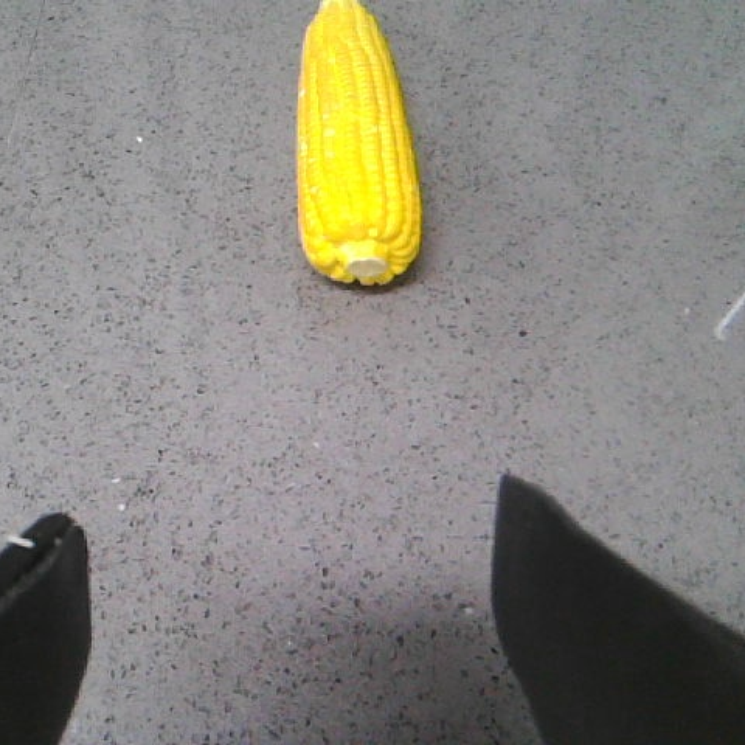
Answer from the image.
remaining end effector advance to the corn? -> 22.3 centimetres.
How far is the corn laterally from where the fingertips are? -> Right: 2.6 centimetres.
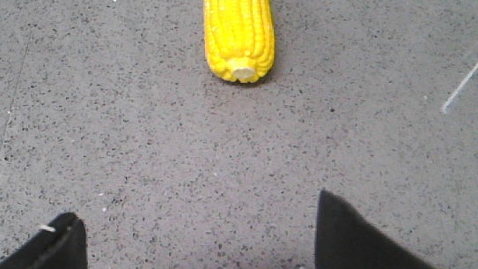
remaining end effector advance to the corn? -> 21.9 centimetres.
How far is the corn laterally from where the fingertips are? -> Right: 2.6 centimetres.
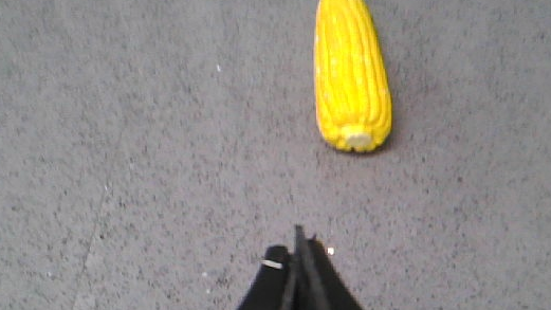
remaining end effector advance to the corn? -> 23.2 centimetres.
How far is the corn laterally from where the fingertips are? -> Right: 3.8 centimetres.
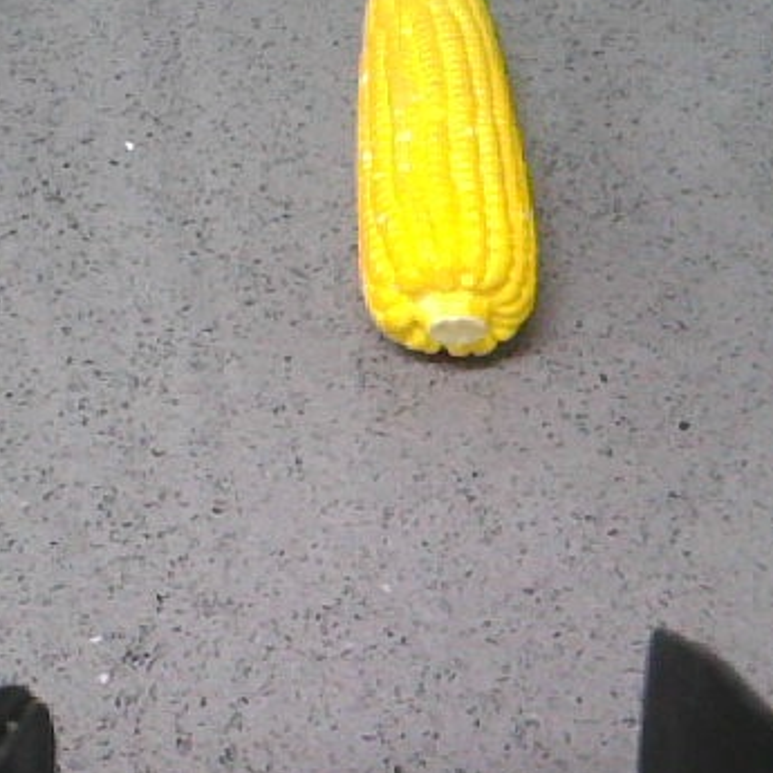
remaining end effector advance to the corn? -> 22.1 centimetres.
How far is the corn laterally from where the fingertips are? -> Right: 2.6 centimetres.
